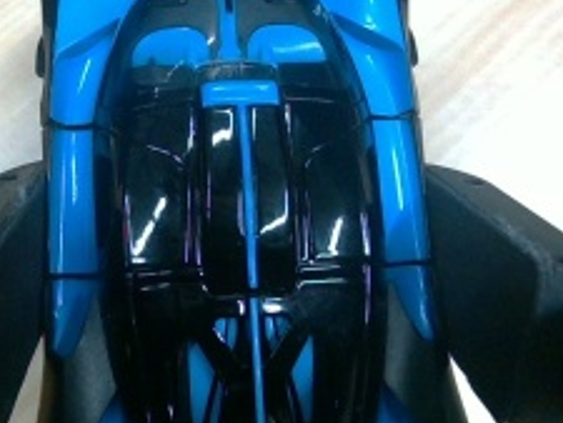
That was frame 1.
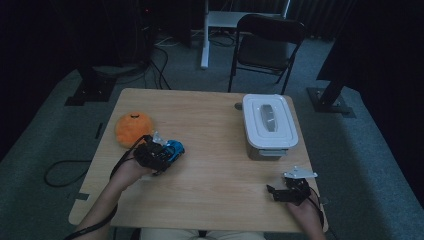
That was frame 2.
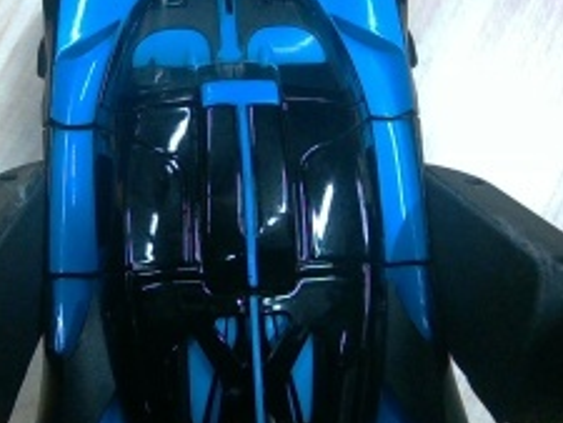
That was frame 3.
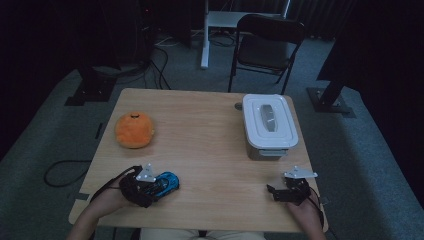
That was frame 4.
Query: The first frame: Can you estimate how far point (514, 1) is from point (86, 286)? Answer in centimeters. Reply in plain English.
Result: Around 16.0 cm.
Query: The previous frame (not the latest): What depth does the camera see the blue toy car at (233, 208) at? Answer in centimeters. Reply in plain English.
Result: Its depth is about 7.9 cm.
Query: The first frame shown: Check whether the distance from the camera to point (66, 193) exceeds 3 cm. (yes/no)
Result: yes
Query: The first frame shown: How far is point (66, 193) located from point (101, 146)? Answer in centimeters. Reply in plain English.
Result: roughly 0.9 cm
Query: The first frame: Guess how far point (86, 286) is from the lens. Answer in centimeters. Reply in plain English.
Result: It's about 7.8 cm away.
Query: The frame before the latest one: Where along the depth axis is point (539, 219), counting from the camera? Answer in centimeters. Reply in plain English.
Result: The depth is 8.4 cm.
